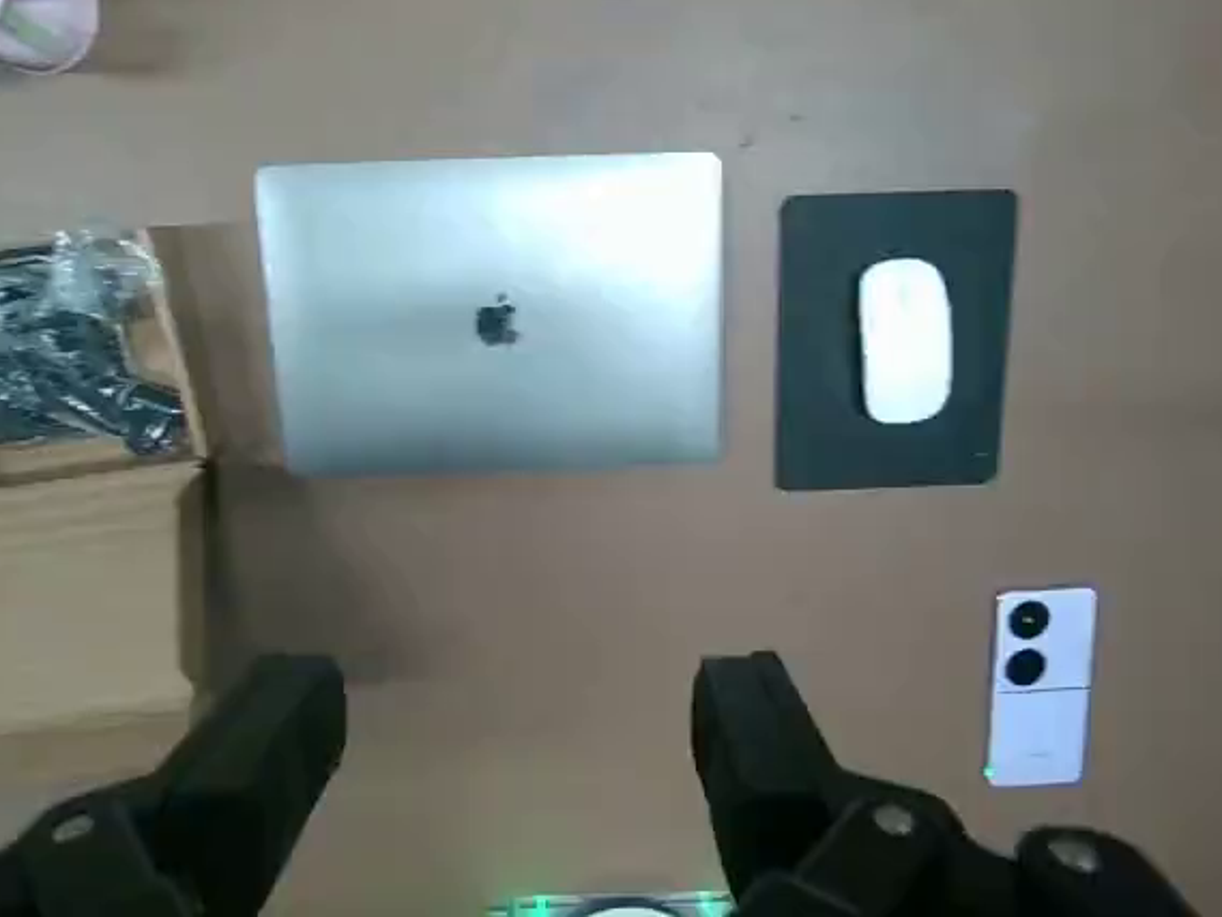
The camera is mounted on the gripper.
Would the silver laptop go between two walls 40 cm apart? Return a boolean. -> True
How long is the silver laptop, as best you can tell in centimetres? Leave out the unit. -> 30.7
